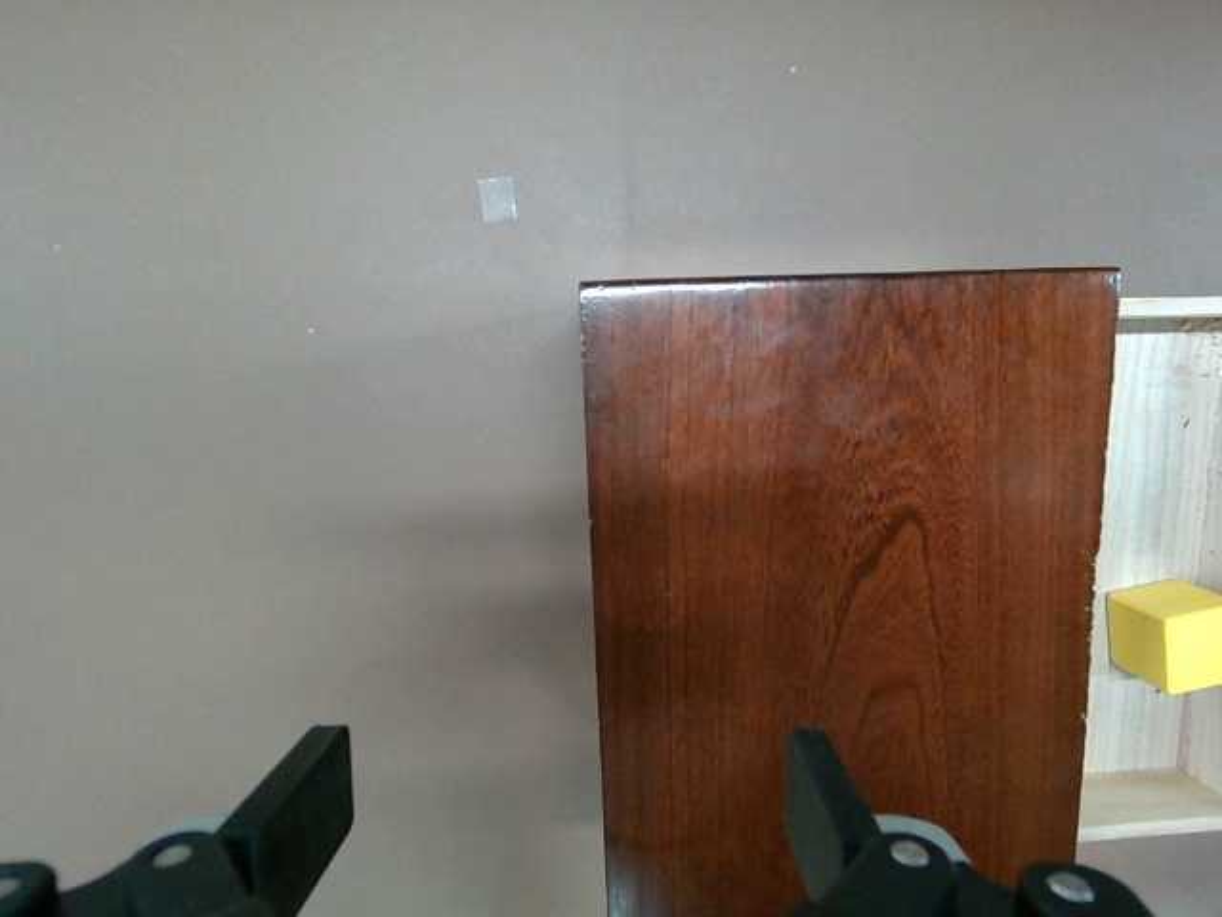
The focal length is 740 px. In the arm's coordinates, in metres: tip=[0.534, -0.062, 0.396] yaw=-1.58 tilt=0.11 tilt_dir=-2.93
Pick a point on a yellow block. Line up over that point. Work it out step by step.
Yellow block: at (1165, 625)
Where the gripper would land: (585, 518)
Gap right in the image: about 0.332 m
Gap up in the image: about -0.084 m
Image right, in the arm's axes = (cos(yaw), sin(yaw)) = (cos(-1.58), sin(-1.58)) = (-0.009, -1.000)
Image up, in the arm's axes = (-sin(yaw), cos(yaw)) = (1.000, -0.009)
Move = gap right * image right + gap up * image up = 0.332 * (-0.009, -1.000) + (-0.084) * (1.000, -0.009) = (-0.087, -0.331) m
Target = tip + move = (0.534, -0.062) + (-0.087, -0.331) = (0.447, -0.393) m
Distance to move = sqrt((-0.087)^2 + (-0.331)^2) = 0.342 m
Lined up before the move (within 0.02 m)? 0.342 >= 0.02, so no
